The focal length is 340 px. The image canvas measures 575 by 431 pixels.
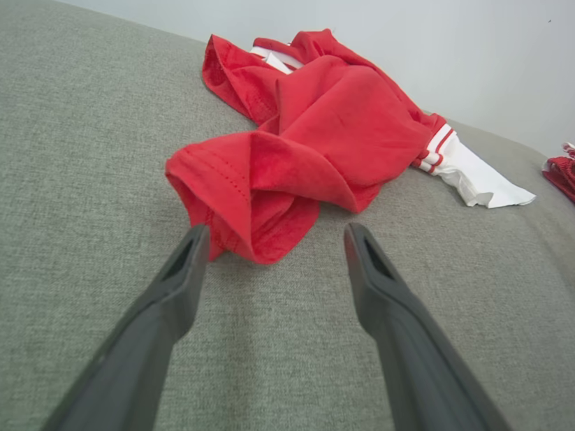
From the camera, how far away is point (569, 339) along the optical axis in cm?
24.6

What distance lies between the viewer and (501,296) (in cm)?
24.1

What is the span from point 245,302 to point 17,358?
0.087 m

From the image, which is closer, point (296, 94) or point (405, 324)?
point (405, 324)

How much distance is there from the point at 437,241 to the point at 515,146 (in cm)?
43.1

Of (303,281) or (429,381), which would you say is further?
(303,281)

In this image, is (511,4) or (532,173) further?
(511,4)

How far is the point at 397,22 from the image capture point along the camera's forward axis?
0.589 m

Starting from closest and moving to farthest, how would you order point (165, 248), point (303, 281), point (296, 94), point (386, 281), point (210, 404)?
point (386, 281), point (210, 404), point (165, 248), point (303, 281), point (296, 94)

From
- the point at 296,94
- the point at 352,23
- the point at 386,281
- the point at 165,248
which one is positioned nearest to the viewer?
the point at 386,281

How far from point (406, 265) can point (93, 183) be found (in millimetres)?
184

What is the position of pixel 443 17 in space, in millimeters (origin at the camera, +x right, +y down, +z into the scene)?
(278, -354, 603)

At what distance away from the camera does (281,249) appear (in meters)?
0.178

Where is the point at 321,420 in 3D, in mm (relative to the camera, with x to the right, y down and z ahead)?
(13, 83, 142)

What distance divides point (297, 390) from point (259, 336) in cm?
2.7

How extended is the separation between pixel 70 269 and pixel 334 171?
0.421ft

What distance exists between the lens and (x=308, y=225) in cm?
19.8

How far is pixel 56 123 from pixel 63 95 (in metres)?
0.031

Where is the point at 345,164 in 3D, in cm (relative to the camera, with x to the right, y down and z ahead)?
(3.6, -3.2, 21.8)

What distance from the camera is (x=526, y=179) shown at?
43.1 centimetres

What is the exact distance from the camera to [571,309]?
26.9cm

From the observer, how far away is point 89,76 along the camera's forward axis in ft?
0.725

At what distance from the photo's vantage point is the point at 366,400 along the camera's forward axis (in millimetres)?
155
